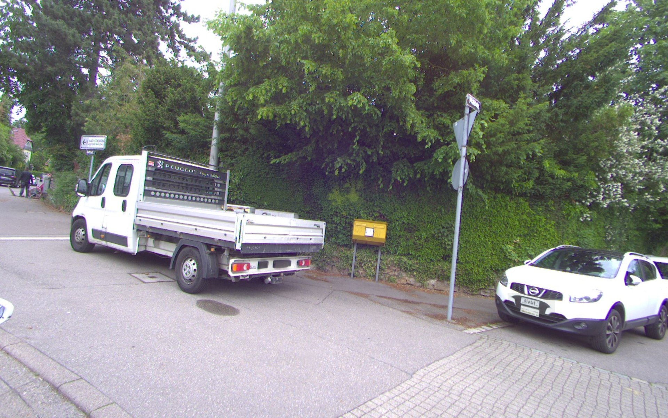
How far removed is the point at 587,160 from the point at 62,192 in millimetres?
20258

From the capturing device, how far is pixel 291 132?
8.47 m

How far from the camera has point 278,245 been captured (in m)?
5.49

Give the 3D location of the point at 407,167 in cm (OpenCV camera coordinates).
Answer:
(172, -117, 819)

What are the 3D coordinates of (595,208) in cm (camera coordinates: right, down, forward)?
(754, -28, 996)

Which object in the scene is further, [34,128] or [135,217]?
[34,128]

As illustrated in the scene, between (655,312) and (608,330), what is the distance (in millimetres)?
2293

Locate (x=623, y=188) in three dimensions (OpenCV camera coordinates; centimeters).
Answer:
(903, -90, 1076)

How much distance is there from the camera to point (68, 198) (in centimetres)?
1515

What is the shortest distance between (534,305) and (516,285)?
1.33 ft

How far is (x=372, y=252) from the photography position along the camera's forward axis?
9.06 meters

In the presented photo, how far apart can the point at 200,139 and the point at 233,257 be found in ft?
19.4

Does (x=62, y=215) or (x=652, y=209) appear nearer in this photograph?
(x=652, y=209)

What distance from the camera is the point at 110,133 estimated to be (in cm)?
1342

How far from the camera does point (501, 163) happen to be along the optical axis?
7987 millimetres

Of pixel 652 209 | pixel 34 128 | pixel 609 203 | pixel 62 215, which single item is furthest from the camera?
pixel 34 128

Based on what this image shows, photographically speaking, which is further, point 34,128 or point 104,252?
point 34,128

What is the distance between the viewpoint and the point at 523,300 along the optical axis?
578 cm

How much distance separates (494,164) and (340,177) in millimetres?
3730

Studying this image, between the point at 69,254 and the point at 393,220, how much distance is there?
24.2 ft

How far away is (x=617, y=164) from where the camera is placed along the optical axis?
9306 millimetres

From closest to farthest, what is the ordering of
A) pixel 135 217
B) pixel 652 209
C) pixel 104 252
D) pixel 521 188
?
pixel 135 217 → pixel 104 252 → pixel 521 188 → pixel 652 209

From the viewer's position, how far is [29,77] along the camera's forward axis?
1570 centimetres
